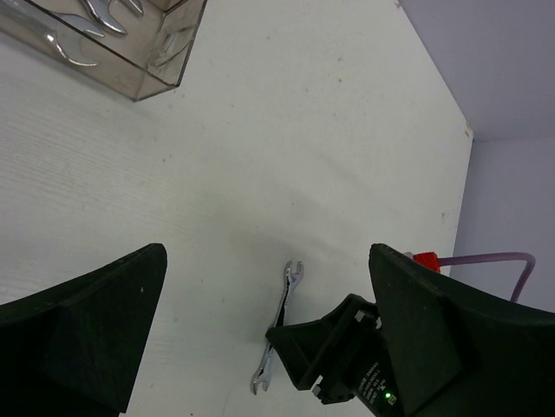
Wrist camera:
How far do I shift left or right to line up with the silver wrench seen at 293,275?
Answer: right by 2.2 cm
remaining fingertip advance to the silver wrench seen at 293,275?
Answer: 11.4 cm
